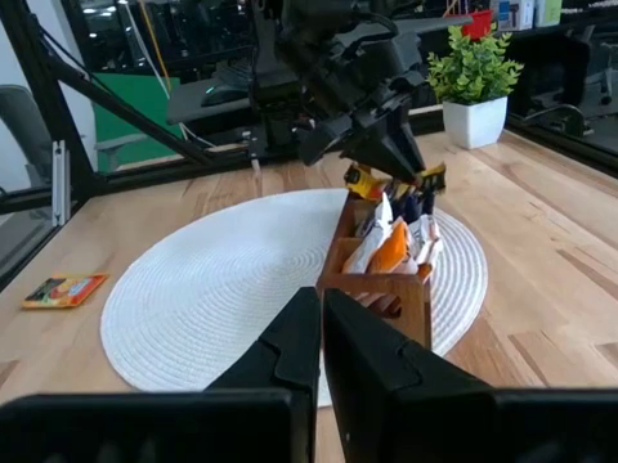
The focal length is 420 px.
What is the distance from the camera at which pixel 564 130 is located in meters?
0.636

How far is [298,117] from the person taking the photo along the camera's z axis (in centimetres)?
72.8

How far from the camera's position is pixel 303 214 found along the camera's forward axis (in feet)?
1.744

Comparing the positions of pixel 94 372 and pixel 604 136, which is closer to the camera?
pixel 94 372

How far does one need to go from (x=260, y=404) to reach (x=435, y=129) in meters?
0.781

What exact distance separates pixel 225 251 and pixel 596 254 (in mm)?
358

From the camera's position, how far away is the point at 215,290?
0.406m

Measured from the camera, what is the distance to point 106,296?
1.398ft

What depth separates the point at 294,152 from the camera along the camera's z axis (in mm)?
732

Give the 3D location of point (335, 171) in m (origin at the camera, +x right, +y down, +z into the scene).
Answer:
(0.040, -0.093, 0.657)

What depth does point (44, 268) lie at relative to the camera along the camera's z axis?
1.663ft

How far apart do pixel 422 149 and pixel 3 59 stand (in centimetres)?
329.8

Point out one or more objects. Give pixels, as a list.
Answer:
- box [383,278]

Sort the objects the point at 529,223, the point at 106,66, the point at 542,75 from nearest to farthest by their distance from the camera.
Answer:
the point at 529,223 → the point at 542,75 → the point at 106,66

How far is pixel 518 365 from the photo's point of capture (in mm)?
276

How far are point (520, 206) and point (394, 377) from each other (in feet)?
1.503

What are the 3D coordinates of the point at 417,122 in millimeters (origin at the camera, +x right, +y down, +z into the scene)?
(195, -196, 766)

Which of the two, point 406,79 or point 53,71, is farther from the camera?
point 53,71
